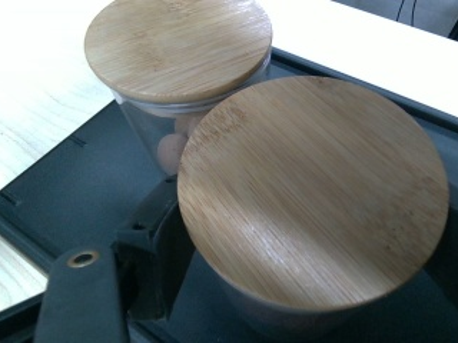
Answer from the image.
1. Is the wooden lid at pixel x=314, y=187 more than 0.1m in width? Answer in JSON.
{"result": false}
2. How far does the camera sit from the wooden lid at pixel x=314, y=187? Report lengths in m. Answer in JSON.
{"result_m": 0.062}
